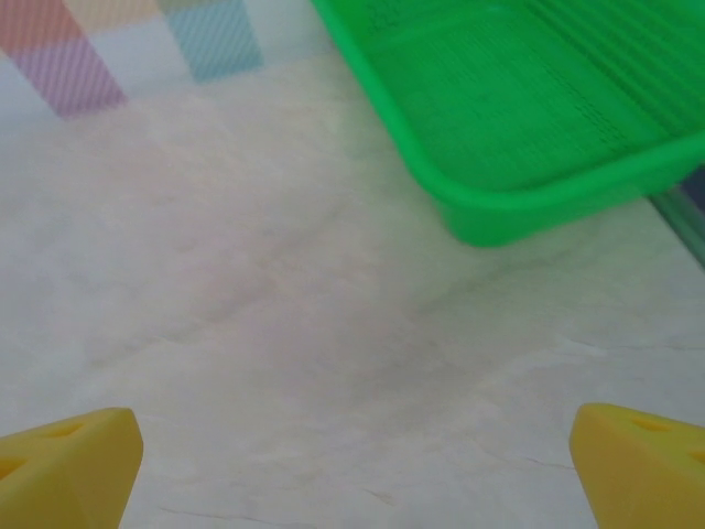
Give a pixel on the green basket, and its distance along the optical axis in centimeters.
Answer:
(550, 194), 24.9 centimeters

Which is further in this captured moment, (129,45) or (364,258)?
(129,45)

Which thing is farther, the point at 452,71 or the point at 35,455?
the point at 452,71

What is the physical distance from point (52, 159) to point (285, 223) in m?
0.303

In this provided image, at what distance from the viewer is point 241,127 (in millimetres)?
465

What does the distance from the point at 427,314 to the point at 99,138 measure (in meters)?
0.423

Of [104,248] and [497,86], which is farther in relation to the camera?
[497,86]

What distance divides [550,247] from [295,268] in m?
0.201

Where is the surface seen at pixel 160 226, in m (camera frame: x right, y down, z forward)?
(-0.174, -0.037, 0.401)

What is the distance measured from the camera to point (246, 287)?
35.2 cm

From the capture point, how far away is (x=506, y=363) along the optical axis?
0.291 metres

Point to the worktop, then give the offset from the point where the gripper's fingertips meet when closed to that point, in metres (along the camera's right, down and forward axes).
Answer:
(277, 331), offset (-0.055, 0.014, 0.234)

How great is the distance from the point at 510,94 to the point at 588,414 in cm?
41.6

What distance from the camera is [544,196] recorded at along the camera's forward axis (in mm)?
249

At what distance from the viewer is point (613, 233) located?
33.3cm

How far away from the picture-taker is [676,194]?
347 millimetres

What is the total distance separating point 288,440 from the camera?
0.927 ft

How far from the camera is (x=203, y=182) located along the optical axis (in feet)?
1.399

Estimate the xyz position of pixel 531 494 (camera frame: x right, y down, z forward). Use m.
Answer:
(0.107, 0.132, 0.248)
